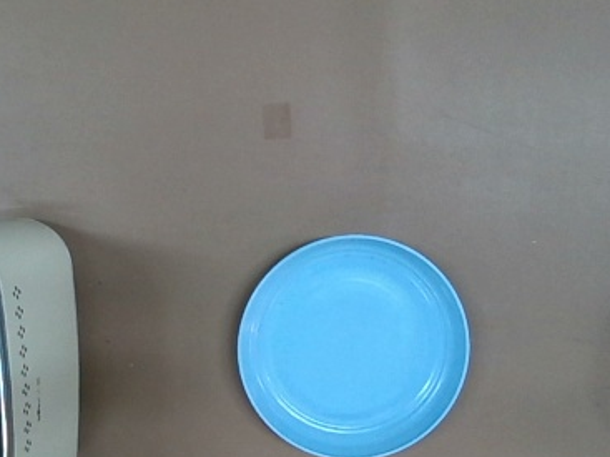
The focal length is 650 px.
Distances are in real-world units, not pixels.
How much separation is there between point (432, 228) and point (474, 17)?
7.08 inches

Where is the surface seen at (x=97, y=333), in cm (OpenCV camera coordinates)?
(-18.5, 9.3, 55.3)

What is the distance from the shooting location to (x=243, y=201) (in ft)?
1.835

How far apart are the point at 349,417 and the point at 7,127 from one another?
0.392 metres

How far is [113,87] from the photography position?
1.787 feet

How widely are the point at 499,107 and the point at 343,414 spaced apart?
29.8cm

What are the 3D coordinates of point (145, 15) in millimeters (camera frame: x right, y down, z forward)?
(-135, -179, 544)

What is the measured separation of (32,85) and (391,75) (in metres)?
0.306

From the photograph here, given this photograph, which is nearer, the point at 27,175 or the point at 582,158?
the point at 27,175

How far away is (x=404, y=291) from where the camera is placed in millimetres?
565

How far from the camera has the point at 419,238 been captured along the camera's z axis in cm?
57.4

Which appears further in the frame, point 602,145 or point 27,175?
point 602,145

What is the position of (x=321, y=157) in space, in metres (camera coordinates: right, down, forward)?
(0.013, -0.061, 0.563)

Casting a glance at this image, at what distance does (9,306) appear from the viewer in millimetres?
389

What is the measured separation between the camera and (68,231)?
54.7cm

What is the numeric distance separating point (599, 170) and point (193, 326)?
1.238 feet

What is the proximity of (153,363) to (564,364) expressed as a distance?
1.204ft

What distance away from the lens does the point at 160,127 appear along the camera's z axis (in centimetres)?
55.0

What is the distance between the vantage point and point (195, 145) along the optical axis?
55.3 centimetres

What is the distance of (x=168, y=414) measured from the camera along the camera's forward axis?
56.3 cm
